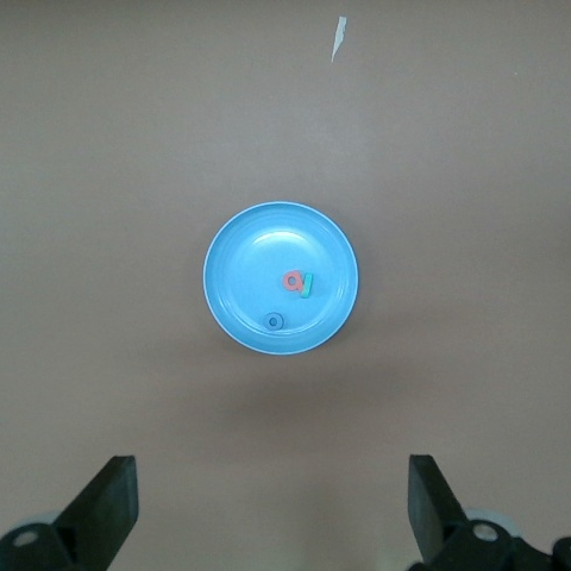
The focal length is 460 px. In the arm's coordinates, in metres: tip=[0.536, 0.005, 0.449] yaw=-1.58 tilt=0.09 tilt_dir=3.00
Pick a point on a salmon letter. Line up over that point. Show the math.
Salmon letter: pixel (295, 282)
Where the gripper would land: (299, 277)
Error right in the image ≈ -0.005 m
Error up in the image ≈ -0.006 m
Image right, in the arm's axes = (cos(yaw), sin(yaw)) = (cos(-1.58), sin(-1.58)) = (-0.009, -1.000)
Image up, in the arm's axes = (-sin(yaw), cos(yaw)) = (1.000, -0.009)
Move = error right × image right + error up × image up = -0.005 × (-0.009, -1.000) + (-0.006) × (1.000, -0.009) = (-0.006, 0.005) m
Goal = tip + move = (0.536, 0.005) + (-0.006, 0.005) = (0.530, 0.010) m
Length of the move = √((-0.006)² + 0.005²) = 0.008 m
Lined up before moving (within 0.02 m)? 0.008 < 0.02, so yes
